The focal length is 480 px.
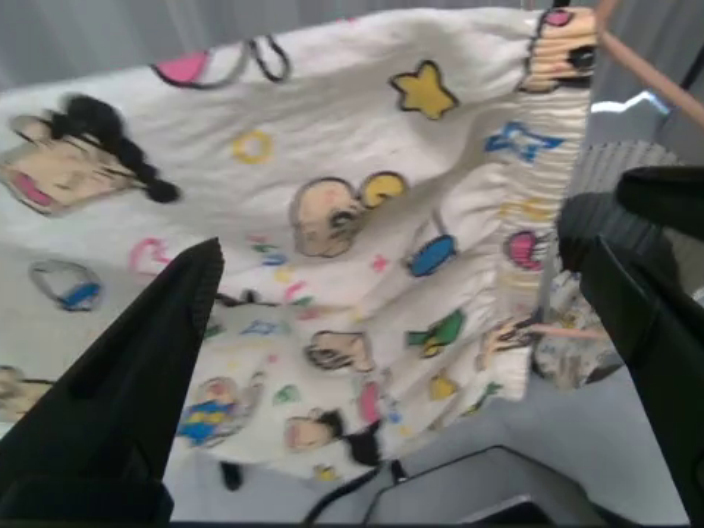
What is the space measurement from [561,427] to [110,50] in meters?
1.382

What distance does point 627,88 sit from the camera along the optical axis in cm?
173.3

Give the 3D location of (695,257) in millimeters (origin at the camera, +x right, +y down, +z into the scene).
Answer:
(664, -13, 890)

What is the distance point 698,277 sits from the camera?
33.15 inches

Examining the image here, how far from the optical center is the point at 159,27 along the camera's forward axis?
3.627 ft

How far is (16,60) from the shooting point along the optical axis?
1.059m

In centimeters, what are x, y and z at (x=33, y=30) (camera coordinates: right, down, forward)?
(-68.7, -50.5, 103.5)

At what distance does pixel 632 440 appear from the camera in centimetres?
108.4

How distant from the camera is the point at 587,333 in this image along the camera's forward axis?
746 millimetres

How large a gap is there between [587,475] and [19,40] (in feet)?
5.167

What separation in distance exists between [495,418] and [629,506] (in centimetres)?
32.9

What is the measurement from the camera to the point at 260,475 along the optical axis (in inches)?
42.80

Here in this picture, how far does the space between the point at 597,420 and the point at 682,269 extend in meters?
0.414

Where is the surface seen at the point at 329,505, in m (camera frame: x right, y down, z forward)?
(-0.049, 0.532, 1.040)

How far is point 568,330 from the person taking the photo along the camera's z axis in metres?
0.740

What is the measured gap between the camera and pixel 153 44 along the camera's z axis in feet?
3.717
